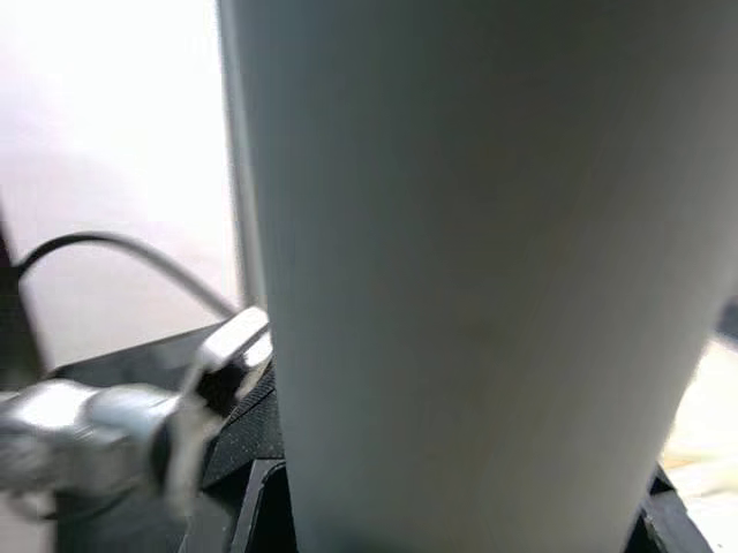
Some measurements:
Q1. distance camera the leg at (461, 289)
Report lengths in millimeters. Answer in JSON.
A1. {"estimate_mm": 42}

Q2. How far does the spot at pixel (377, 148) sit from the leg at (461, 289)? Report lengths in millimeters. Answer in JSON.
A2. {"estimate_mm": 14}

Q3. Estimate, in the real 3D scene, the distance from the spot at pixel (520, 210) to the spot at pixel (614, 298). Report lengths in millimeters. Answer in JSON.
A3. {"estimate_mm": 13}

